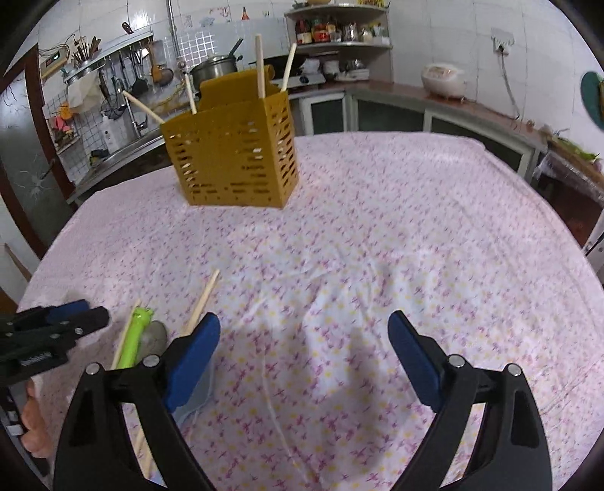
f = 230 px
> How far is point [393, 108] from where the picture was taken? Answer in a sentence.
The z-distance from the camera to point [393, 108] is 962 mm.
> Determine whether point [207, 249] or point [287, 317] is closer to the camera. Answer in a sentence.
Point [207, 249] and point [287, 317] differ in depth, and the closer of them is point [287, 317].
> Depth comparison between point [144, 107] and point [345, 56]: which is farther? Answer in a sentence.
Of point [144, 107] and point [345, 56], the more remote from the camera is point [345, 56].
